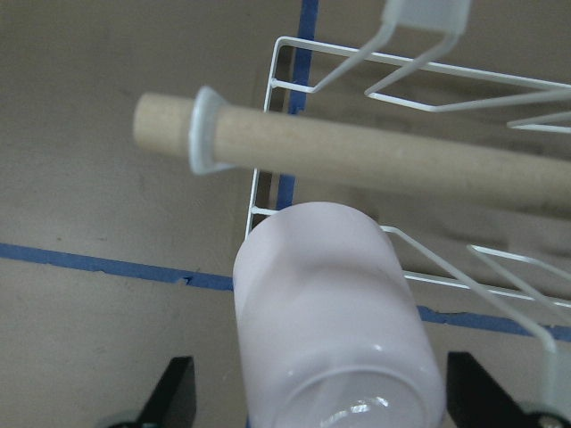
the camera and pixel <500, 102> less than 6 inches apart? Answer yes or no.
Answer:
No
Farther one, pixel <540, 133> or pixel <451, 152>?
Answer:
Pixel <540, 133>
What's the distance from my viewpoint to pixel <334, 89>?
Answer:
~10.1 inches
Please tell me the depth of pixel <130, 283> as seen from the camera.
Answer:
~10.9 inches
